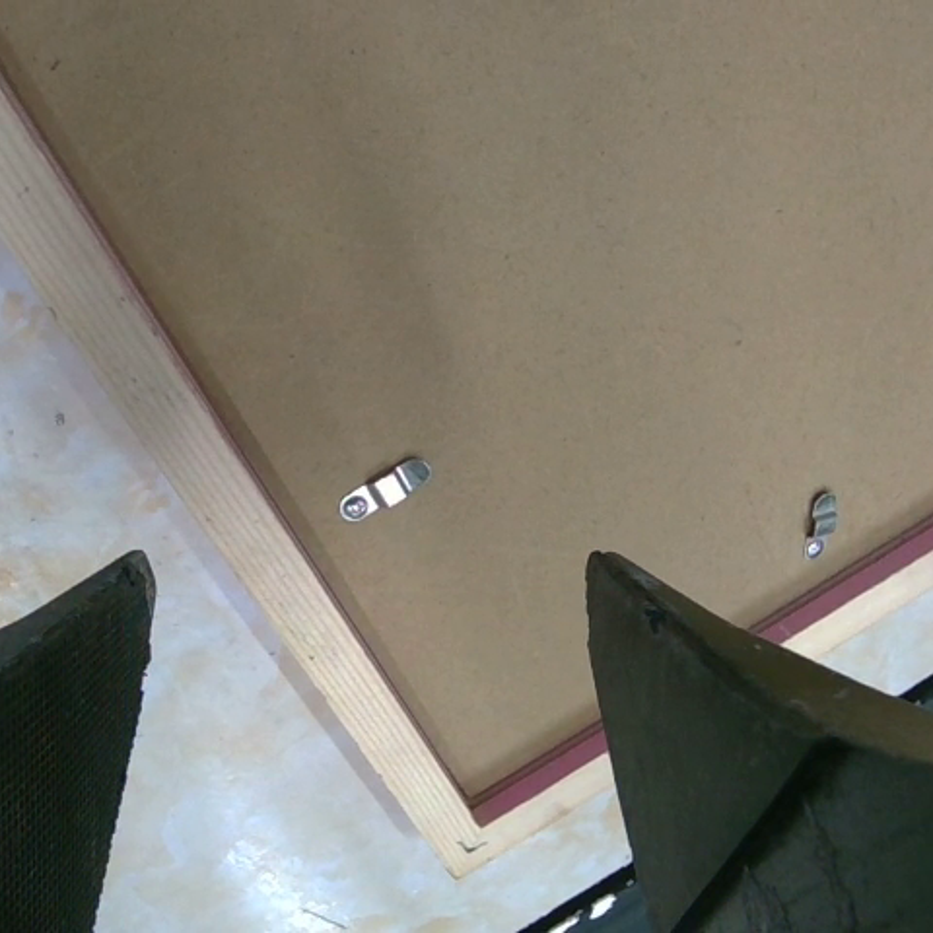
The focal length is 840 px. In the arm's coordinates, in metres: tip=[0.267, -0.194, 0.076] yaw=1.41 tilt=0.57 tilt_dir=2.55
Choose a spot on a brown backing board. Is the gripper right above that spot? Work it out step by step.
Brown backing board: at (681, 261)
Spot straight below the gripper: (307, 465)
Error right in the picture ≈ 0.095 m
Error up in the picture ≈ 0.046 m
Picture right, in the arm's axes = (cos(yaw), sin(yaw)) = (cos(1.41), sin(1.41)) = (0.160, 0.987)
Picture up, in the arm's axes = (-sin(yaw), cos(yaw)) = (-0.987, 0.160)
Move = error right × picture right + error up × picture up = 0.095 × (0.160, 0.987) + 0.046 × (-0.987, 0.160) = (-0.030, 0.101) m
New position = tip + move = (0.267, -0.194) + (-0.030, 0.101) = (0.237, -0.093) m
Length of the move = √((-0.030)² + 0.101²) = 0.105 m
Lined up (within 0.02 m)? 0.105 ≥ 0.02, so no
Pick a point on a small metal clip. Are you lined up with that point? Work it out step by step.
Small metal clip: at (407, 477)
Spot straight below the gripper: (307, 465)
Error right in the picture ≈ 0.025 m
Error up in the picture ≈ -0.005 m
Picture right, in the arm's axes = (cos(yaw), sin(yaw)) = (cos(1.41), sin(1.41)) = (0.160, 0.987)
Picture up, in the arm's axes = (-sin(yaw), cos(yaw)) = (-0.987, 0.160)
Move = error right × picture right + error up × picture up = 0.025 × (0.160, 0.987) + (-0.005) × (-0.987, 0.160) = (0.009, 0.024) m
New position = tip + move = (0.267, -0.194) + (0.009, 0.024) = (0.276, -0.170) m
Length of the move = √(0.009² + 0.024²) = 0.026 m
Lined up (within 0.02 m)? 0.026 ≥ 0.02, so no
